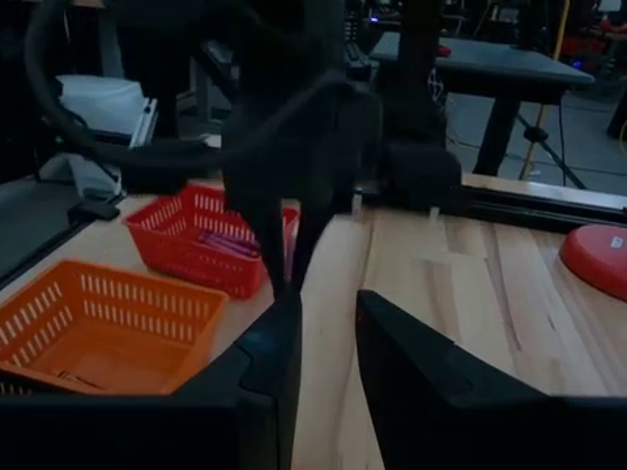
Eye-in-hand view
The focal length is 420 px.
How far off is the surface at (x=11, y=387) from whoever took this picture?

24.9 centimeters

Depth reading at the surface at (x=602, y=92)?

459.3 centimeters

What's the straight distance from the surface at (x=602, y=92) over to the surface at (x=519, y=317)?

526.1 centimeters

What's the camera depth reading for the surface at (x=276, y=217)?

24.8 centimeters

